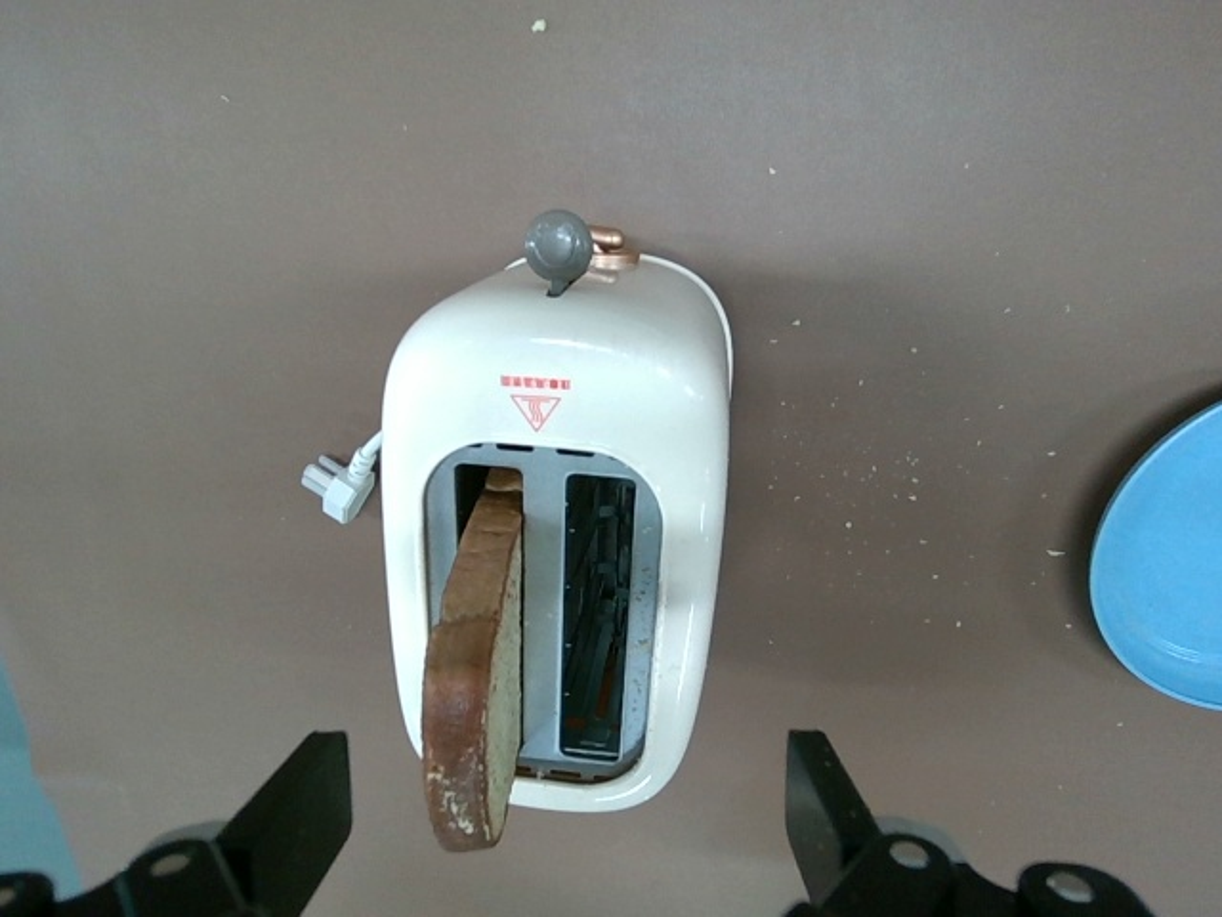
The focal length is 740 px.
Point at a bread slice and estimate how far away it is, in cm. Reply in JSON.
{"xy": [472, 658], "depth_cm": 22.2}
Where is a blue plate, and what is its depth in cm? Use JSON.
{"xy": [1156, 564], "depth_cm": 40.5}
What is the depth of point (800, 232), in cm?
37.5
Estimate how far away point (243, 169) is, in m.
0.40
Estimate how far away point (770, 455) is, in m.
0.42
